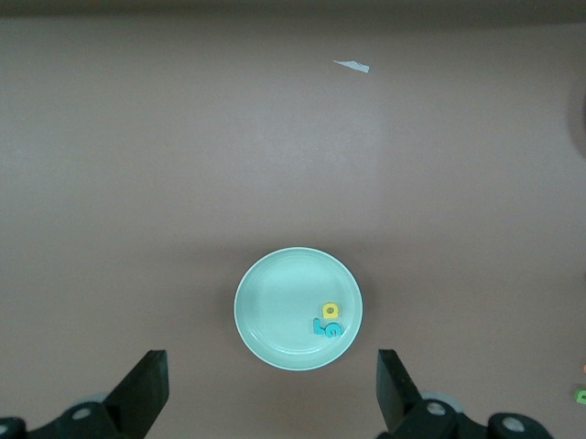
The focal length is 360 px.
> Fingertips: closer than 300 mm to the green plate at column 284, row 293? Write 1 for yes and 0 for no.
0
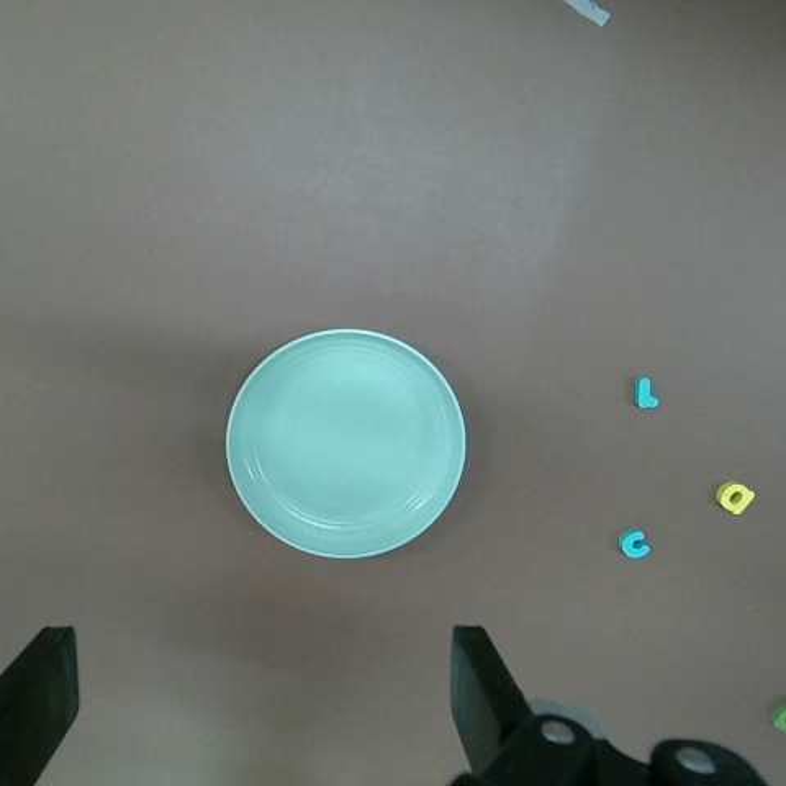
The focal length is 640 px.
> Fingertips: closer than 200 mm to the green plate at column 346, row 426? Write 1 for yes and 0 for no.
0
